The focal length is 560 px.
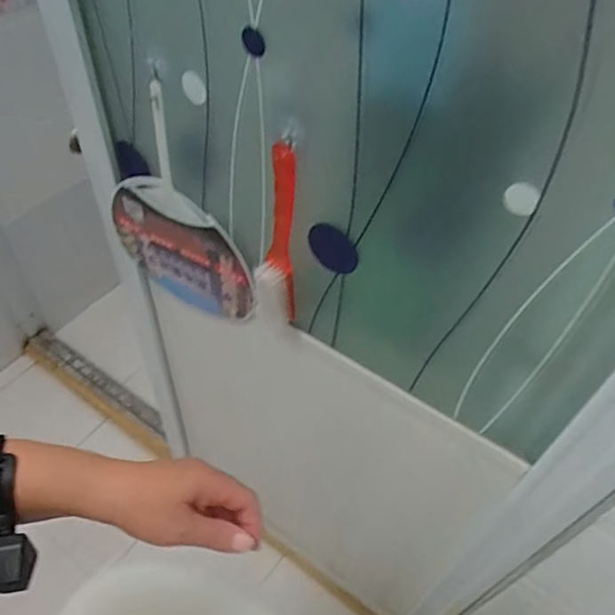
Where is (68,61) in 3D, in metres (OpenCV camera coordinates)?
(-0.275, -0.283, 0.645)

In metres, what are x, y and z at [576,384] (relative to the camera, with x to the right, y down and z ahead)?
(0.246, 0.070, 0.512)

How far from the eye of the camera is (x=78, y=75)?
0.662 meters

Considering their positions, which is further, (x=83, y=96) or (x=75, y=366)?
(x=75, y=366)

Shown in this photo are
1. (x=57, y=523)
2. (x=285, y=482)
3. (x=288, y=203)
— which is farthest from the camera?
(x=57, y=523)

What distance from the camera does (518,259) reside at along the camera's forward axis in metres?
0.432

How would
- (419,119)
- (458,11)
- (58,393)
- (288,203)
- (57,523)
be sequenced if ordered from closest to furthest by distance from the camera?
1. (458,11)
2. (419,119)
3. (288,203)
4. (57,523)
5. (58,393)

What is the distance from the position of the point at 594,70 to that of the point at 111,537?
133.3 centimetres

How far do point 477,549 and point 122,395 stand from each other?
3.516 ft

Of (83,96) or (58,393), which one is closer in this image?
(83,96)

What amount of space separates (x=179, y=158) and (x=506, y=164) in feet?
1.282

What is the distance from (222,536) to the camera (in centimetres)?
41.8

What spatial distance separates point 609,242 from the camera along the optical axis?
1.242ft

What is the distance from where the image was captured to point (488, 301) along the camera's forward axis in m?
0.478

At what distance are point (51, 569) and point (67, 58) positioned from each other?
1132mm

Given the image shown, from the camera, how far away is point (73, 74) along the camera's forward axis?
2.173ft

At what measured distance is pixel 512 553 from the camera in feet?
2.224

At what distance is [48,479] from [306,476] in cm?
75.4

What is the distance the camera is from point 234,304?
2.375 ft

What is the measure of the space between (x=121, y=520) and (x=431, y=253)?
1.104 ft

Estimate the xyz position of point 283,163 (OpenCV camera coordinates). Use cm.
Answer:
(-2.2, -13.0, 50.2)

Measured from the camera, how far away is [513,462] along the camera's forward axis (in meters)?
0.581

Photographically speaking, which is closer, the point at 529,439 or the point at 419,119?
the point at 419,119
